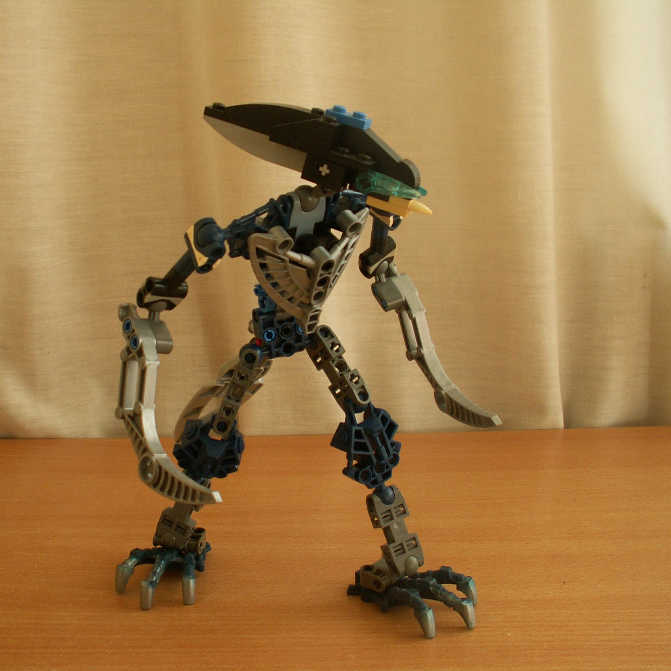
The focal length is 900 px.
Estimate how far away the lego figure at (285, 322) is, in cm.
37.9
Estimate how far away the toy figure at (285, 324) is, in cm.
37.9
